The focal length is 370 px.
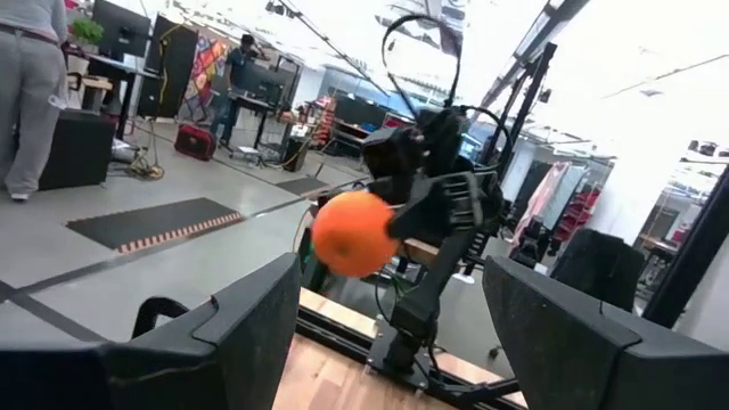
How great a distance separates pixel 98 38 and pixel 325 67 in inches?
111.34

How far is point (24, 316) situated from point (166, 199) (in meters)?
1.937

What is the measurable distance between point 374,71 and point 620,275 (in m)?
4.137

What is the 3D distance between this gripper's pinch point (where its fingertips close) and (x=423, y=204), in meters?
0.277

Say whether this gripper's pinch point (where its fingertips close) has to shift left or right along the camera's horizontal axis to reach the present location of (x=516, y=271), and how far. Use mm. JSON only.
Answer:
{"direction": "right", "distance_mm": 27}

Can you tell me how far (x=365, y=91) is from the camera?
17.922ft

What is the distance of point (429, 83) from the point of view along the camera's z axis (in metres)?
5.075

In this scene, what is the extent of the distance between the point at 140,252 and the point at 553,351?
2.887m

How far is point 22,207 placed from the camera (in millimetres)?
2506

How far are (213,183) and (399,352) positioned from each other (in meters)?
4.148

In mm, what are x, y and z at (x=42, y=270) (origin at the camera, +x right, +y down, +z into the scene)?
(-1765, 341, 1984)

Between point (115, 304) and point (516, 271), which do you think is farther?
point (115, 304)

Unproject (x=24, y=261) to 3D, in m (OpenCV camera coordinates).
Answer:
(-1.883, 0.294, 2.005)

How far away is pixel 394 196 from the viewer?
414mm

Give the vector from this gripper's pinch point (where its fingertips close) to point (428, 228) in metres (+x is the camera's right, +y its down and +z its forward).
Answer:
(0.055, 0.002, 0.278)

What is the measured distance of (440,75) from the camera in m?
5.027

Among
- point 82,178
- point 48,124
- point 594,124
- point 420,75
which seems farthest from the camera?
point 420,75

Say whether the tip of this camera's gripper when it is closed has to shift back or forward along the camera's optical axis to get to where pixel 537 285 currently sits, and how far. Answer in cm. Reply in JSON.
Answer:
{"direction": "back", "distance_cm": 2.7}

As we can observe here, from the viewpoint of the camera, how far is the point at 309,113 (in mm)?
5639

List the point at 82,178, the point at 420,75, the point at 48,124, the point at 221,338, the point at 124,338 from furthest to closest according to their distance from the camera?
1. the point at 420,75
2. the point at 82,178
3. the point at 48,124
4. the point at 124,338
5. the point at 221,338

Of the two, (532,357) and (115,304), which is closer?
(532,357)

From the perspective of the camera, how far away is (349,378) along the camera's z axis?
678 mm

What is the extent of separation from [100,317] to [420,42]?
185.15 inches

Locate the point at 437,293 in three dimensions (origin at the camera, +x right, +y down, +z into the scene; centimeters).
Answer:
(13.5, 16.2, 70.0)

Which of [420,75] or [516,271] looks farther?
[420,75]

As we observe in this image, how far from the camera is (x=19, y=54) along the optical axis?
2297 millimetres

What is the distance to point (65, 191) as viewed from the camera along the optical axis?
293.4cm
